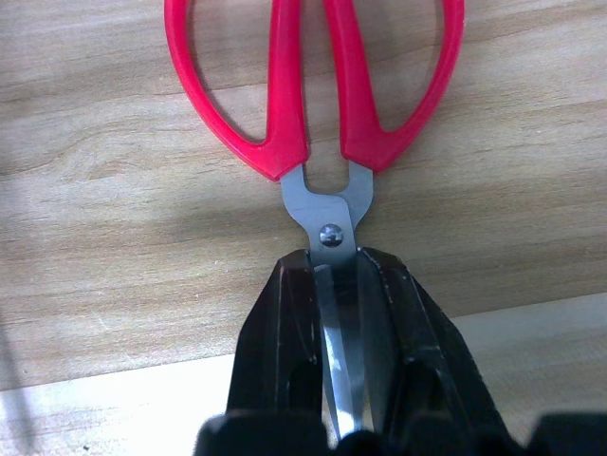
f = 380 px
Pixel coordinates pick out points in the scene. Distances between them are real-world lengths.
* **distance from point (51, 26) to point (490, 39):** 14 cm
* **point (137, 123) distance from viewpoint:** 12 cm
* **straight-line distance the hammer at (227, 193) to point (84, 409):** Can't see any hammer
